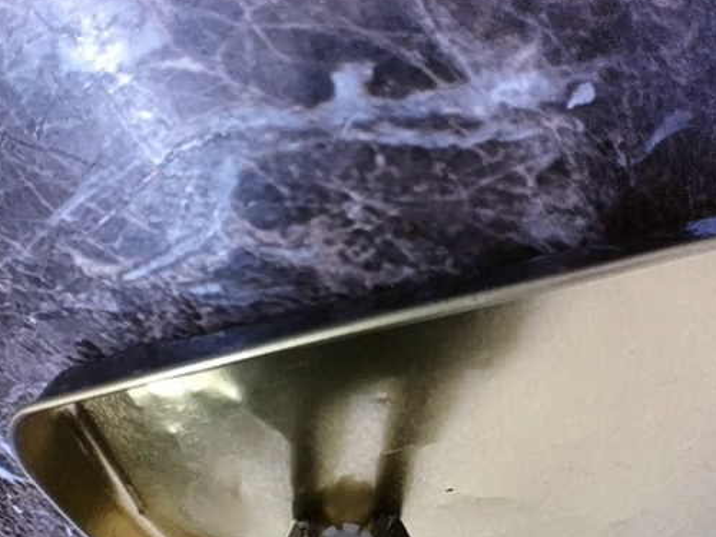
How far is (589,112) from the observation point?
0.177 feet

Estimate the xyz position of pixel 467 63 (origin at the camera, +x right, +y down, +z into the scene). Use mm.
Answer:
(13, -23, 52)

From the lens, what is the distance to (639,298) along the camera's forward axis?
63 millimetres

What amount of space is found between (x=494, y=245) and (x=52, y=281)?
67mm

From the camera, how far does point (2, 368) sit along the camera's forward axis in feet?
0.254

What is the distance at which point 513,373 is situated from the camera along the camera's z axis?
0.070 m

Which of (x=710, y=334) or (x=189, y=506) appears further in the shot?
(x=189, y=506)

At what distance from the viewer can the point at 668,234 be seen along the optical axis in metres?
0.057

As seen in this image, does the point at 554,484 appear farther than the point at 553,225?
Yes

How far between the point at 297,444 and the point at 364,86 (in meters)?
0.057

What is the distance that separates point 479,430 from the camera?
0.250 feet

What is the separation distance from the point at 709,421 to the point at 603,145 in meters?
0.063

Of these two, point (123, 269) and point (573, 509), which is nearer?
point (123, 269)

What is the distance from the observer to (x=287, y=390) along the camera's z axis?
0.072 m

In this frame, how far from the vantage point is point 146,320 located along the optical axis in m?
0.070

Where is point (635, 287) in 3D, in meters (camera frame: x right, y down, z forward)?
(0.039, 0.002, 0.062)

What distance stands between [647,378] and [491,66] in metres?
0.056

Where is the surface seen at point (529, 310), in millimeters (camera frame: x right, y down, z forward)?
(23, 6, 64)

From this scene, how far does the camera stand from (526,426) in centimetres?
7.5

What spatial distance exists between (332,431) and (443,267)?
33 millimetres

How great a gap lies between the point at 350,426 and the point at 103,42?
0.066 m
